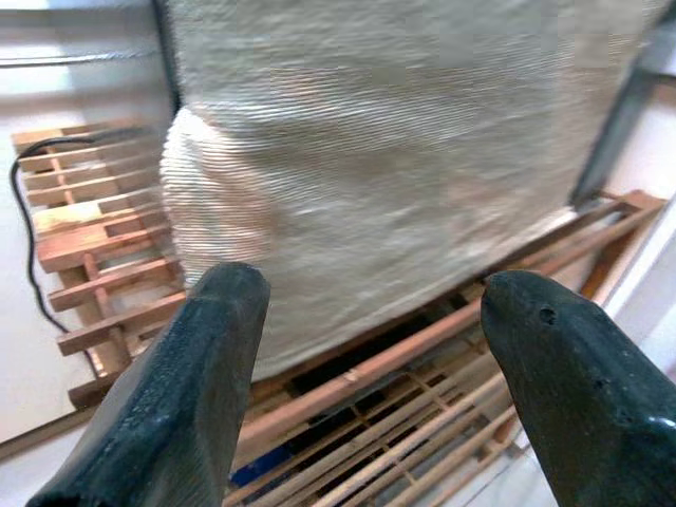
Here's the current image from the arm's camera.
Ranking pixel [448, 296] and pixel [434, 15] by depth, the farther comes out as pixel [448, 296].
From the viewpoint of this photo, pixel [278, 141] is 17 centimeters away.
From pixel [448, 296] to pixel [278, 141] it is 22 centimeters.
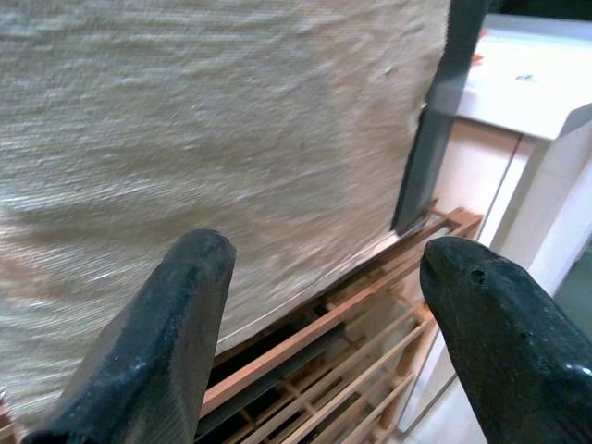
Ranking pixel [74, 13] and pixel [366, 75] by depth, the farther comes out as pixel [366, 75].
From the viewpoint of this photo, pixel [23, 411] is 20 centimeters away.
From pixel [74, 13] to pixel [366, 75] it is 19 centimeters.
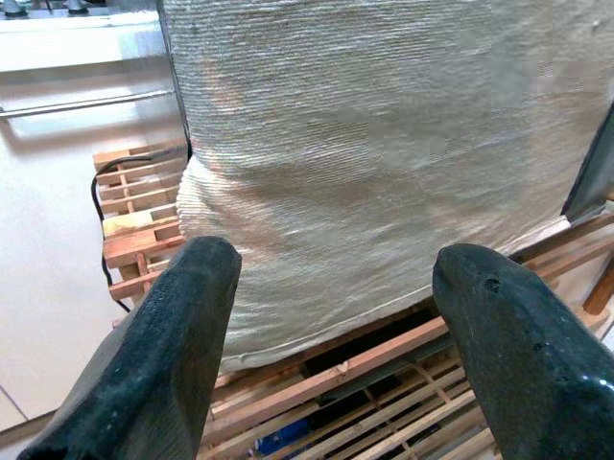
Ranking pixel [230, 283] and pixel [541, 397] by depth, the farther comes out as pixel [230, 283].
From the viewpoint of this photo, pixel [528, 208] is 33 centimeters away.
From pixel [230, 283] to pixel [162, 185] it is 48 centimeters.
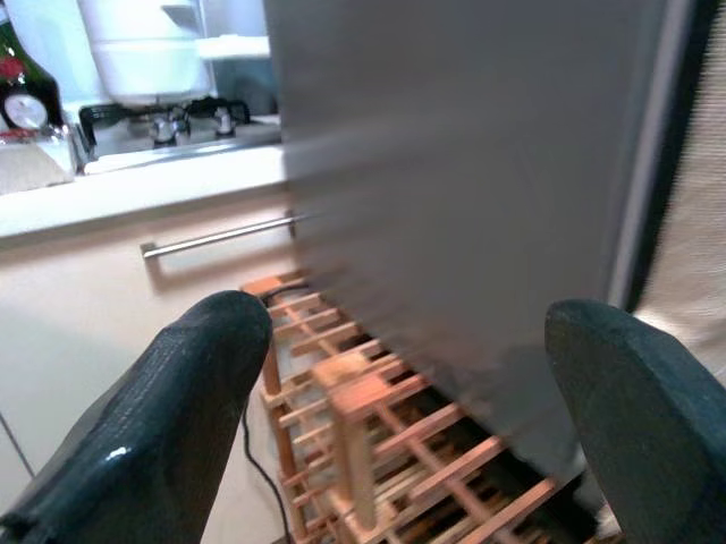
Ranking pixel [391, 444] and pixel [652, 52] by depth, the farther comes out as pixel [391, 444].
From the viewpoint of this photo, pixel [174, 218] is 55 centimeters away.
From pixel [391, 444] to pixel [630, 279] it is 23 centimeters.
